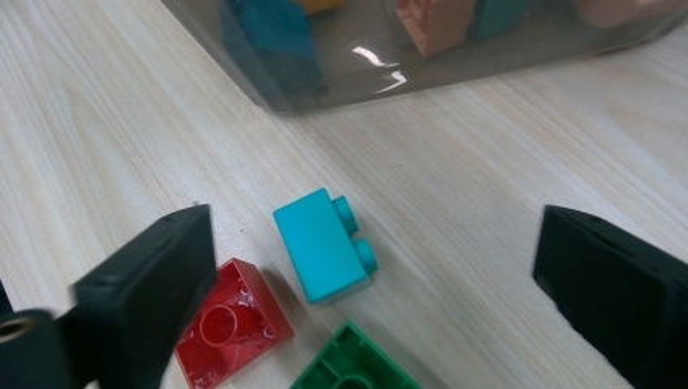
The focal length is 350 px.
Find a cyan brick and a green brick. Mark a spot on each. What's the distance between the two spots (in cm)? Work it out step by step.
Cyan brick: pixel (322, 243), depth ≈ 10.8 cm
Green brick: pixel (354, 365), depth ≈ 11.1 cm
Gap across the image ≈ 4.0 cm
Depth gap = 11.1 − 10.8 = 0.3 cm
Distance = √(gap across the image² + depth gap²) = √(4.0² + 0.3²) = 4.0 cm
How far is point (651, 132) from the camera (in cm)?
13.7
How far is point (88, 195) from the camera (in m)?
0.163
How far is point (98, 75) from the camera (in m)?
0.186
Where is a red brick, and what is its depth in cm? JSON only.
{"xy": [231, 318], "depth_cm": 11.9}
